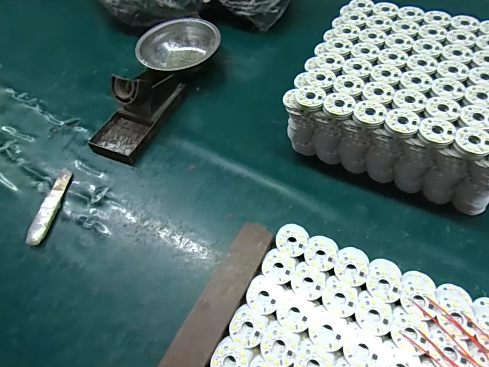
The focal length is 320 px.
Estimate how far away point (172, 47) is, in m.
0.492
